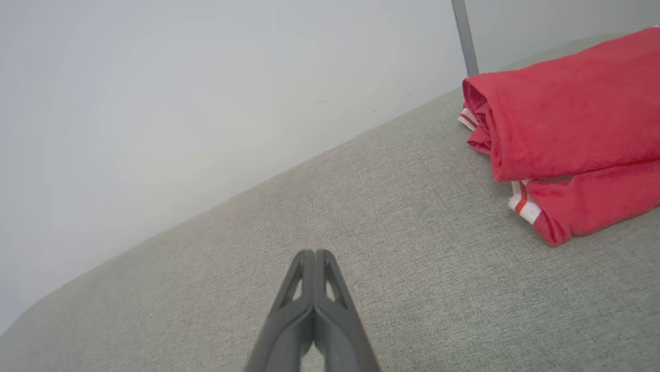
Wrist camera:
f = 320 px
**Question:** Please tell me whether pixel column 312, row 64 or pixel column 220, row 290 is farther from the camera.
Options: pixel column 312, row 64 | pixel column 220, row 290
**Answer:** pixel column 312, row 64

**Question:** Is pixel column 511, row 259 nearer the camera than pixel column 308, row 198 is?
Options: Yes | No
**Answer:** Yes

**Question:** So how far away from us is pixel column 237, row 304 in this picture?
Options: 6.0in | 9.9in | 26.6in | 16.2in
**Answer:** 9.9in

**Question:** Is pixel column 379, row 78 nearer than 10in to the camera or not?
Options: Yes | No
**Answer:** No

**Question:** Tell me how far into the scene pixel column 358, row 35 sits, measured from the camera.
Options: 33.7in | 21.2in | 13.3in | 53.8in
**Answer:** 21.2in

